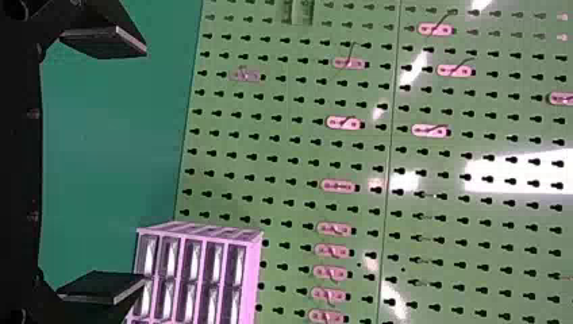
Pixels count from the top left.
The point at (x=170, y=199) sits 68 cm from the camera.
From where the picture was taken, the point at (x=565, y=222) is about 65 cm away.
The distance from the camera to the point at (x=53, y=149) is 36 cm.
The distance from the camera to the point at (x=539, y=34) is 69 cm.
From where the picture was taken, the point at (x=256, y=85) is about 72 cm away.
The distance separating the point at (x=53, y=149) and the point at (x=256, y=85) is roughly 46 cm.
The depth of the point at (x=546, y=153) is 66 cm.
